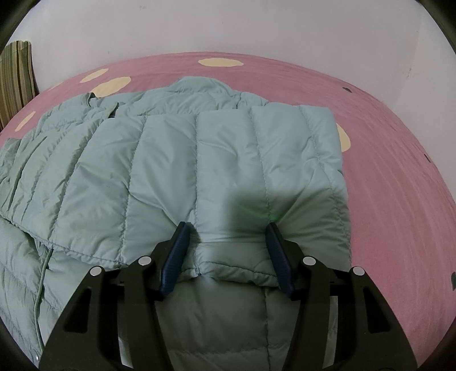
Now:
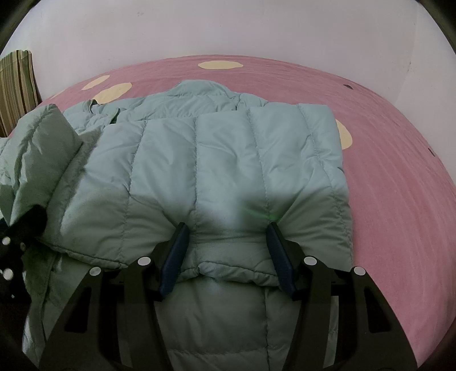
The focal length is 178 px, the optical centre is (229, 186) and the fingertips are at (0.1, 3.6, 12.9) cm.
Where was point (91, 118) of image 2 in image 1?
[88, 111]
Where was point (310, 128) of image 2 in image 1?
[311, 130]
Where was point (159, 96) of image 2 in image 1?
[159, 91]
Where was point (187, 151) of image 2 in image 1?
[188, 149]
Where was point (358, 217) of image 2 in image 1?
[355, 220]
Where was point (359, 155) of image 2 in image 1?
[357, 158]
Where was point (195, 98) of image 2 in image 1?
[195, 94]
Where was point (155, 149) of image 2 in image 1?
[156, 146]
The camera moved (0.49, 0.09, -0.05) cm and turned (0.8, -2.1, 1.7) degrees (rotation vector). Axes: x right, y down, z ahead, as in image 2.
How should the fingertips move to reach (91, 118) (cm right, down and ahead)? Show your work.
Match in image 1: (88, 111)
Lens distortion: too large to triangulate
Estimated depth: about 16.8 cm
Right of the camera: about -18.2 cm
Down from the camera: about -9.0 cm
Offset = (right, down, depth) - fingertips = (-18.2, -9.0, 16.8) - (0.1, 3.6, 12.9) = (-18.3, -12.6, 3.9) cm
Would closing now pinch that exact spot? no
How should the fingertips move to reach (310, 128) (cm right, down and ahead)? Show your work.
Match in image 1: (311, 130)
Lens distortion: too large to triangulate
Estimated depth: about 14.6 cm
Right of the camera: about 7.5 cm
Down from the camera: about -5.3 cm
Offset = (right, down, depth) - fingertips = (7.5, -5.3, 14.6) - (0.1, 3.6, 12.9) = (7.4, -8.9, 1.7) cm
Would closing now pinch that exact spot? no
